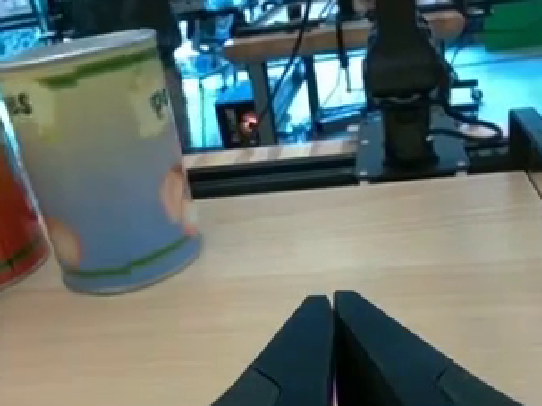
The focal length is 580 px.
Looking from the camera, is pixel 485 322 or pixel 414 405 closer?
pixel 414 405

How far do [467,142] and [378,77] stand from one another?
0.537 feet

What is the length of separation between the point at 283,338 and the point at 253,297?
148mm

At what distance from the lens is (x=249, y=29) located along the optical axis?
195.5cm

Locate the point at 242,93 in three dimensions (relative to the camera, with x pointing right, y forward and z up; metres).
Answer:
(-0.130, 2.673, 0.499)

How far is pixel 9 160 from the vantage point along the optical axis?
270 mm

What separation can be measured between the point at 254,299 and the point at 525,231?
0.116 m

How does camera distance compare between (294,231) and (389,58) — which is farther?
(389,58)

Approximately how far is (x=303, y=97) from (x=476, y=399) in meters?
2.994

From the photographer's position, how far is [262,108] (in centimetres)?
204.3

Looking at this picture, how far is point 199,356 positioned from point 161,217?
7.6 centimetres

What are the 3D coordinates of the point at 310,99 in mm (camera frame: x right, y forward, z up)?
(192, 2835, 504)

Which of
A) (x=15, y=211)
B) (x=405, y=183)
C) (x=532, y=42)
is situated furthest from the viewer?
(x=532, y=42)

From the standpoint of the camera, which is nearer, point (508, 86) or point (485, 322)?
point (485, 322)

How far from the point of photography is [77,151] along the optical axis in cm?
23.0

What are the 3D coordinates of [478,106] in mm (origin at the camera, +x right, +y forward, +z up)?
(1155, 3223, 536)

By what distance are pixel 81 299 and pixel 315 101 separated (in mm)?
2660

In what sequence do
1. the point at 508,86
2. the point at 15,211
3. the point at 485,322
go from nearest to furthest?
1. the point at 485,322
2. the point at 15,211
3. the point at 508,86

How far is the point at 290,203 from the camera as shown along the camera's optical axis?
12.19 inches

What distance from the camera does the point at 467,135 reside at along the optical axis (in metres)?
0.705

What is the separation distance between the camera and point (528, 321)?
0.616 feet

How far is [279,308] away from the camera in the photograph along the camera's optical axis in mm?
220

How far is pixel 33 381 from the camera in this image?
203 mm
